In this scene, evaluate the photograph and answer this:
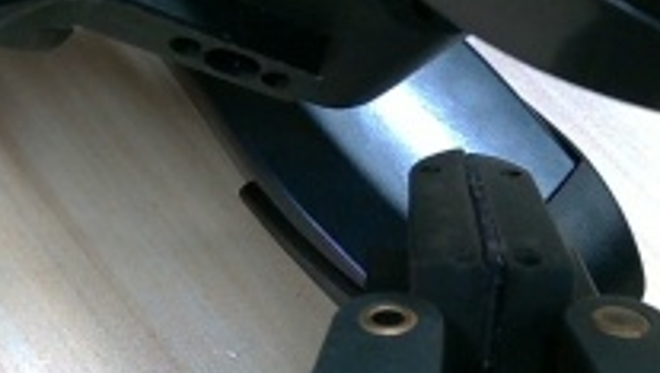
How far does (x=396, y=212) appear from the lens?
4.56 inches

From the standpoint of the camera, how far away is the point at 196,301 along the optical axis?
0.12 metres

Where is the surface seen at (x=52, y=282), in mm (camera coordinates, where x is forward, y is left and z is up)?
(125, 47, -16)

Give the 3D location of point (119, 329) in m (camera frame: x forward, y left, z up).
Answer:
(0.123, 0.035, -0.024)

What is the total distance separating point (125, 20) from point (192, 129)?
0.06 metres

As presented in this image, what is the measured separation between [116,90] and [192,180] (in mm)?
24

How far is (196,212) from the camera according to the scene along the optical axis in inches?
5.15

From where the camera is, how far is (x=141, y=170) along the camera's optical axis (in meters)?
0.13

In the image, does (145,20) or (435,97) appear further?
(435,97)

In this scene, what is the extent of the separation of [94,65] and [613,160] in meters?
0.11

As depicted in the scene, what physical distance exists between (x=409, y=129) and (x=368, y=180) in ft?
0.04

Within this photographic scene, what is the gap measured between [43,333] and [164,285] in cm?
2.1

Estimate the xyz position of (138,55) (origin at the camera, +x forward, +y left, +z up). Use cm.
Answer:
(14.2, 3.8, 2.6)

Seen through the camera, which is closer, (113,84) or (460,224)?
(460,224)

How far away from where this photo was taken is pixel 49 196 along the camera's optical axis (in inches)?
5.16

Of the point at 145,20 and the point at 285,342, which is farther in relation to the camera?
the point at 285,342

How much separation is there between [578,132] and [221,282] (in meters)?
0.08

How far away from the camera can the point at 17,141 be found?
13.5 cm

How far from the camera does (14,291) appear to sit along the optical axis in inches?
4.91

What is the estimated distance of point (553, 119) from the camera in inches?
5.50

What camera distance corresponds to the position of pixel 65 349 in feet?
0.40
